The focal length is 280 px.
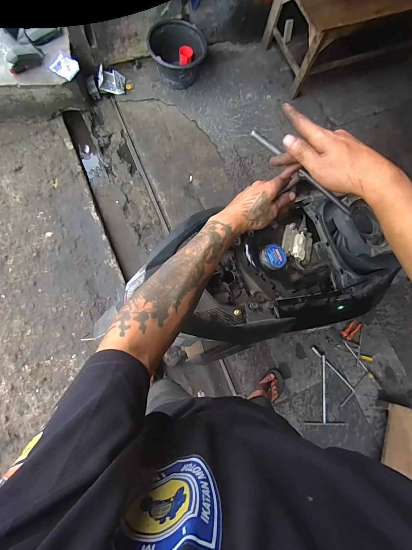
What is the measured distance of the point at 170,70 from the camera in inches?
54.96

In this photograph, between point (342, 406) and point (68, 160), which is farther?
point (68, 160)

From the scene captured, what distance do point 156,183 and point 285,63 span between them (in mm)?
1050

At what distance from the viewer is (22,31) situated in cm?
125.2

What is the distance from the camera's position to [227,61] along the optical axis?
162.5 centimetres

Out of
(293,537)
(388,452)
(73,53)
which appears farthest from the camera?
(73,53)

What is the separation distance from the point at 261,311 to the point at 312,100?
1589 millimetres

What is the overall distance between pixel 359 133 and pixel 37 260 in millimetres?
1886

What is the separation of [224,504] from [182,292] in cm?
20.0

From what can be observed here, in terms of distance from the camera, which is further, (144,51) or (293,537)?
(144,51)

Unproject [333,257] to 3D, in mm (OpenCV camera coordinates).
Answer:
(297, -42, 647)

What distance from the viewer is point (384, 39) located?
5.104 feet

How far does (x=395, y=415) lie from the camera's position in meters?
1.20

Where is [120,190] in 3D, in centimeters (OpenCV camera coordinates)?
(-43.5, -42.8, 141.1)

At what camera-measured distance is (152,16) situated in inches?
53.55

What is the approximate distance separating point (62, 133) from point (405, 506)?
176.4cm

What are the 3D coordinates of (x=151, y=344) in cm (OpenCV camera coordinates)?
(-5.9, 7.5, 30.2)

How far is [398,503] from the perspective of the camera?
0.757 ft

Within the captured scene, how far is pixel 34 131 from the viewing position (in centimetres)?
142.9

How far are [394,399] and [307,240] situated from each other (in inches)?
43.26

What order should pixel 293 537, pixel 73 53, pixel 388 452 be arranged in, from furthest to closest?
pixel 73 53, pixel 388 452, pixel 293 537

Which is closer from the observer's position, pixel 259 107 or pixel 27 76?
pixel 27 76

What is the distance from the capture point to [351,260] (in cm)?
65.8
